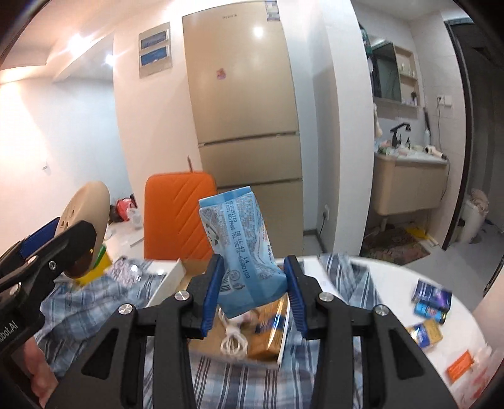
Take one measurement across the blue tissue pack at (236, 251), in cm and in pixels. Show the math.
Actual size ~ 7.3 cm
Opposite edges: (215, 195), (258, 306)
Size in pixels = sqrt((258 - 215)**2 + (306 - 195)**2) = 119 px
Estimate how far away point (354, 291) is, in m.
0.30
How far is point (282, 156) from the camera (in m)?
0.95
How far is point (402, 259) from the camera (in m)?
1.22
